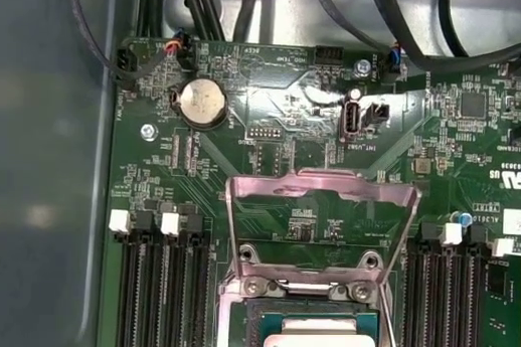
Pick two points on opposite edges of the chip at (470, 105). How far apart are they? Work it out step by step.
Physical span ≈ 1.2 cm
Edge pixels: (461, 105), (486, 105)
Span in pixels = 486 − 461 = 25 px
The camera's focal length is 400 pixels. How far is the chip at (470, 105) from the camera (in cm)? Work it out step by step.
Distance from the camera = focal length × physical span ÷ span in pixels = 400 × 1.2 ÷ 25 = 19.2 cm
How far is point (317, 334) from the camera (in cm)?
15.3
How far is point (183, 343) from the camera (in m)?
0.17
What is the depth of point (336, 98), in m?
0.18
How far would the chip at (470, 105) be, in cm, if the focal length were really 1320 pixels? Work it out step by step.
Distance from the camera = focal length × physical span ÷ span in pixels = 1320 × 1.2 ÷ 25 = 63.4 cm
